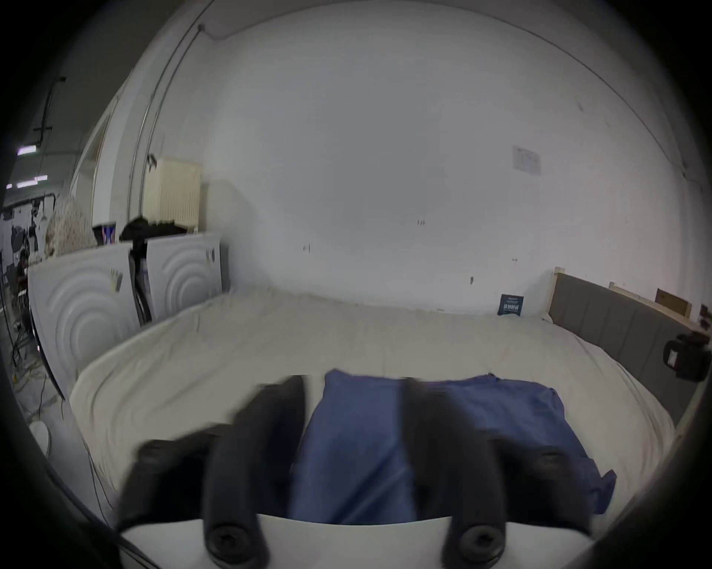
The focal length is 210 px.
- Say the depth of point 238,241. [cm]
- Point 238,241 sits about 101.7 cm away.
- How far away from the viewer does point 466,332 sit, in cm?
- Its depth is about 78.7 cm.
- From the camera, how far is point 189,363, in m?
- Roughly 0.488 m.
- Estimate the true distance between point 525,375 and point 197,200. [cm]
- Roughly 164.9 cm in a straight line.
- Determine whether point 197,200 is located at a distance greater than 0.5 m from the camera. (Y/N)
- Y
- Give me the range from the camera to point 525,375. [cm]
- Close to 49.4 cm.
